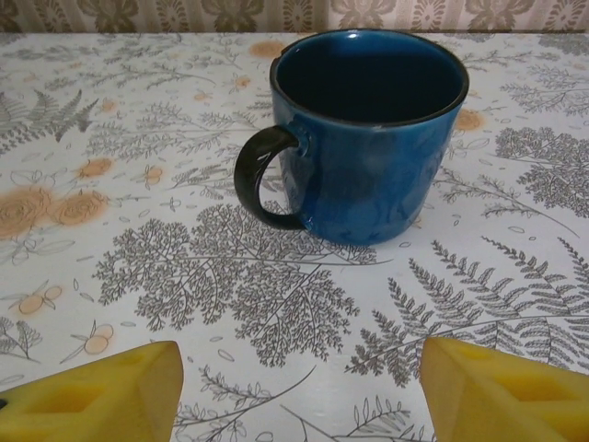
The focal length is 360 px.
(1) I need to know if the dark blue cup at pixel (368, 129) is closer than 7 centimetres to the camera.
Solution: no
(2) If I'm looking through this camera, how far away is the point at (436, 29)?
Solution: 39.7 centimetres
(3) how far the dark blue cup at pixel (368, 129) from the point at (116, 379)
Solution: 11.2 centimetres
(4) Could you tell me how far apart the point at (75, 261) and the point at (340, 157) really are?
Solution: 16.2 centimetres
(5) Check whether the distance from the camera to the point at (72, 143) exceeds 60 centimetres.
Solution: no
(6) How distant is the point at (190, 397) from the point at (51, 77)?
Solution: 34.2 centimetres
